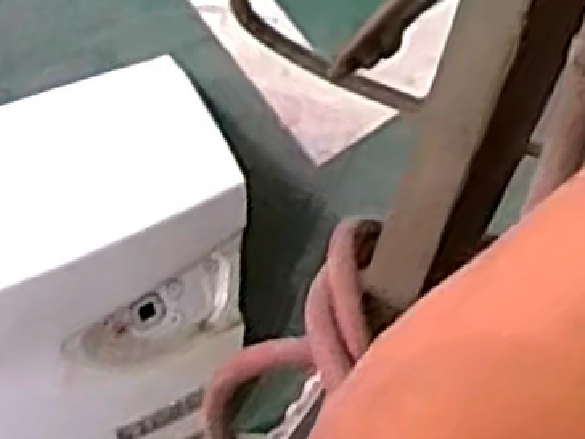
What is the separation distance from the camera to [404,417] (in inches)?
11.04

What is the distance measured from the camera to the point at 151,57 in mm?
1690

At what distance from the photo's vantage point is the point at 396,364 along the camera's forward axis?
287 millimetres

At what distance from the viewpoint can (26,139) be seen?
1554 mm

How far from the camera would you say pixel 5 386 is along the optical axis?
4.325ft

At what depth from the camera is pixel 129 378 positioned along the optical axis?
1.44 m

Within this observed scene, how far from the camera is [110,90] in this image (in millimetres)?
1599

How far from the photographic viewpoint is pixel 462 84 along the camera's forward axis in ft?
1.74
